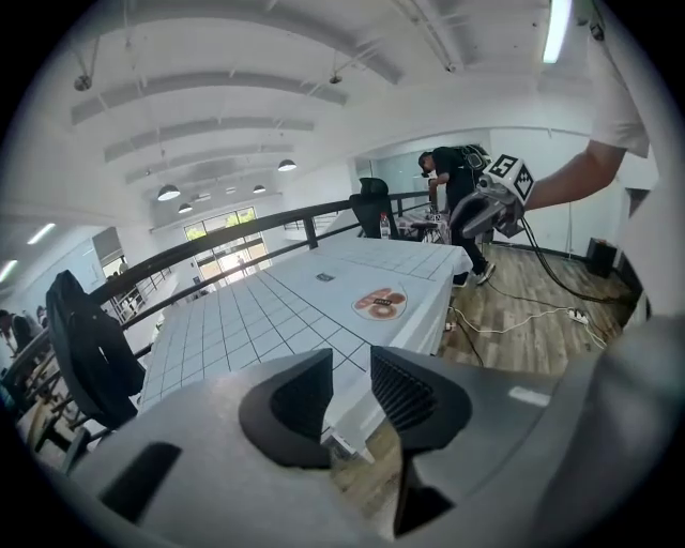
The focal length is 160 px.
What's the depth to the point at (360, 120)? It's roughly 3.193m from the lens.
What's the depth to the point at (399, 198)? It's roughly 1.946m from the lens.
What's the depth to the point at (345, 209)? It's roughly 1.270m from the lens.
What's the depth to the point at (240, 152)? It's roughly 3.700m from the lens.
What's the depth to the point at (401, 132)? It's roughly 2.870m from the lens.
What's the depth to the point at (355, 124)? It's roughly 3.317m from the lens.
